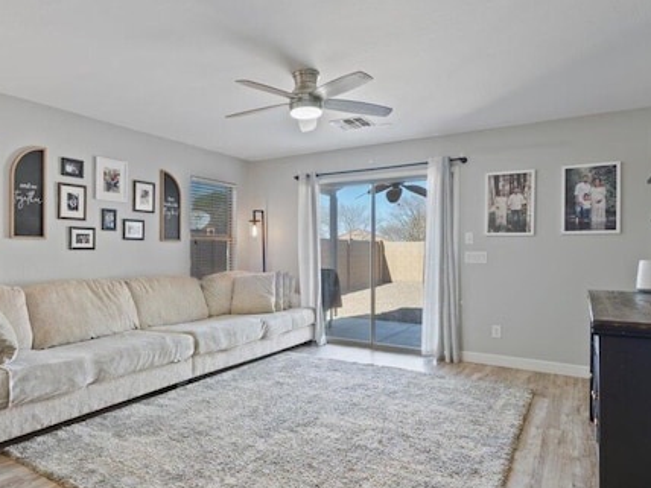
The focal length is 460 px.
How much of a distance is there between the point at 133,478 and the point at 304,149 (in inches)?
174

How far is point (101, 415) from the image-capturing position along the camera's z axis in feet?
9.93

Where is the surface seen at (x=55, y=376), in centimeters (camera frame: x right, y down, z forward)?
(-172, 84, 268)

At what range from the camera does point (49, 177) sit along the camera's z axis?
3.81 meters

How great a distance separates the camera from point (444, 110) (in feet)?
14.2

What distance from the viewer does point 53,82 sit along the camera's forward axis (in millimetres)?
3303

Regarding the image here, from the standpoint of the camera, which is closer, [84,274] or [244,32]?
[244,32]

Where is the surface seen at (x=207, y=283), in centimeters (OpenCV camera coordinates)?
(-140, 47, 523)

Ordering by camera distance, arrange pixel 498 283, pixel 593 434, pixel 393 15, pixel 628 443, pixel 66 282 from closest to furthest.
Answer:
pixel 628 443
pixel 393 15
pixel 593 434
pixel 66 282
pixel 498 283

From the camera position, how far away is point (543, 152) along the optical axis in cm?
485

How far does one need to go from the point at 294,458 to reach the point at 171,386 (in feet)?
5.56

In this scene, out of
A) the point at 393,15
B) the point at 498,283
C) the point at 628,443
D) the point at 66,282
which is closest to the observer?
the point at 628,443

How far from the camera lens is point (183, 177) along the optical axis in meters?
5.29

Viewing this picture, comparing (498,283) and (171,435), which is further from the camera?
(498,283)

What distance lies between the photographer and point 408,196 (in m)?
5.59

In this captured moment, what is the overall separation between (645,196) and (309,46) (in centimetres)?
342

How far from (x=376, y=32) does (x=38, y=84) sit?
2.55m

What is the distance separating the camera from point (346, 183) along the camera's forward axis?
5921mm

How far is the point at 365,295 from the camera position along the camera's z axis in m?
5.83

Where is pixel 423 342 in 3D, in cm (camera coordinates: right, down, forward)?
(106, 110, 522)

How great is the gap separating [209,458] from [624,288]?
3.98 meters

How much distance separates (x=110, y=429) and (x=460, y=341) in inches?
145
